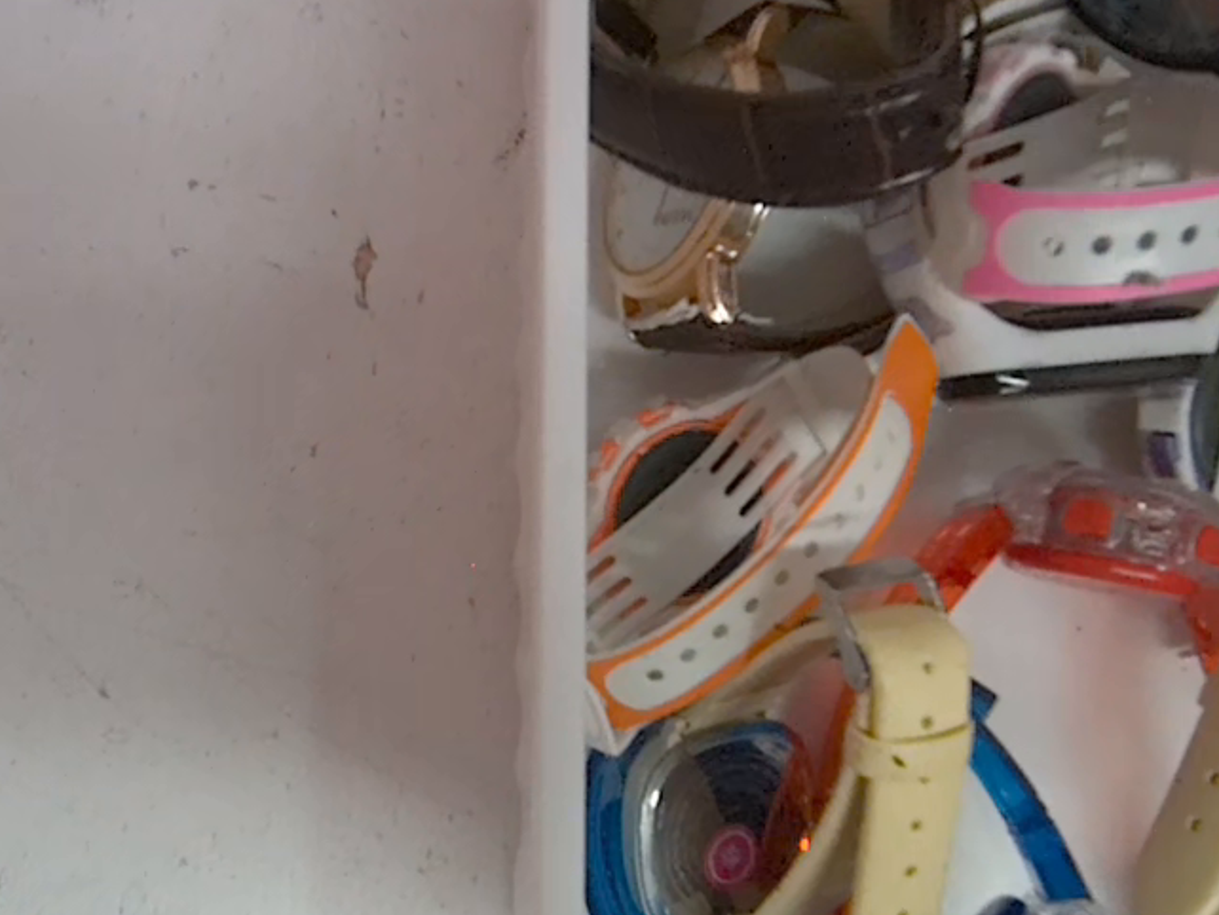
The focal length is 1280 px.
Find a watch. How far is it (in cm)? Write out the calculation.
Location: (750, 490)
Edge pixels: (684, 404), (804, 613)
Span in the image = √((804 − 684)² + (613 − 404)²) = 241 px
Physical span ≈ 3.7 cm
Distance = focal length × physical span / span in the image = 1280 × 3.7 / 241 = 19.7 cm
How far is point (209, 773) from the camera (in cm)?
20.8
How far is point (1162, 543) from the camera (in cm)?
19.8
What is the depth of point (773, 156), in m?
0.18
